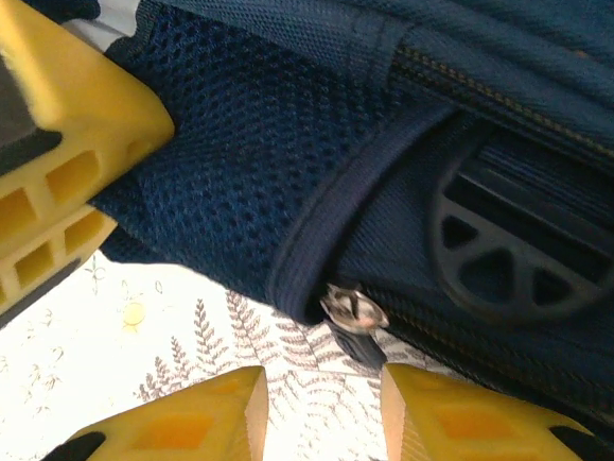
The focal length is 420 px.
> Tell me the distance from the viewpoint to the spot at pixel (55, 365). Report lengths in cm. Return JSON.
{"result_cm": 20.9}
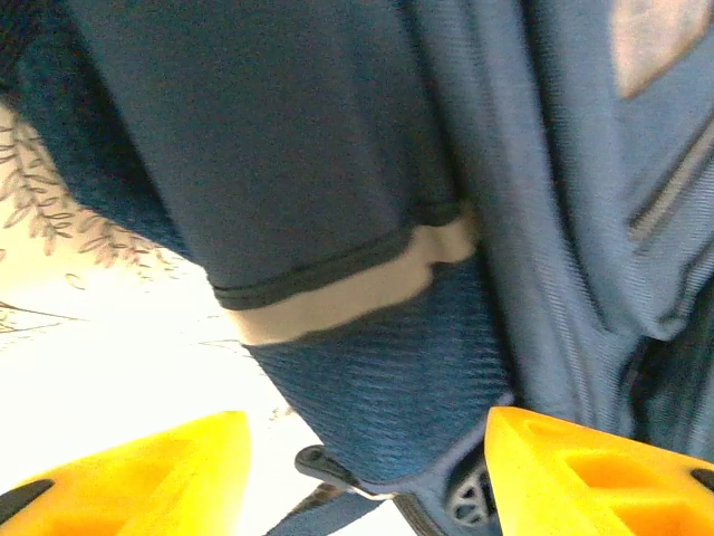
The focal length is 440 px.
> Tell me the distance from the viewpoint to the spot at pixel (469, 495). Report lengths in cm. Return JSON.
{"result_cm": 14.2}
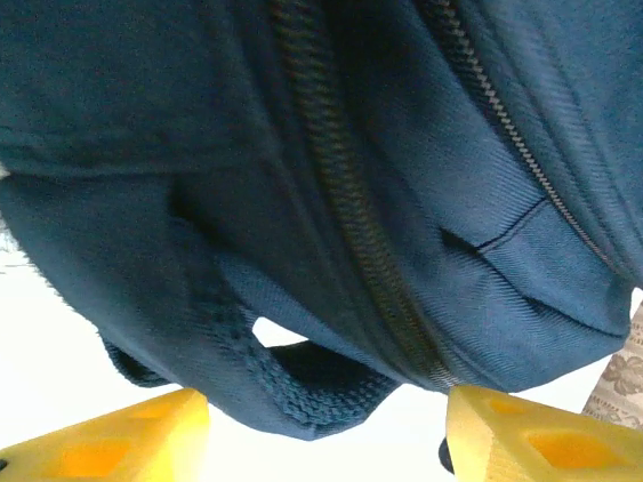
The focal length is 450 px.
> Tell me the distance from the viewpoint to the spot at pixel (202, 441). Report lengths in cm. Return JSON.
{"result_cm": 8.7}
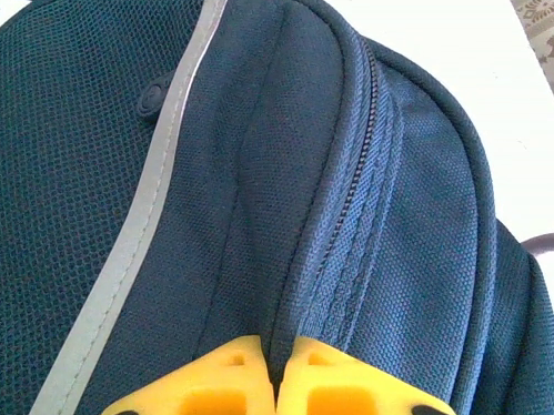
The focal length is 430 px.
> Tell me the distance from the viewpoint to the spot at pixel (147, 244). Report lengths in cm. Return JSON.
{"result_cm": 12.7}
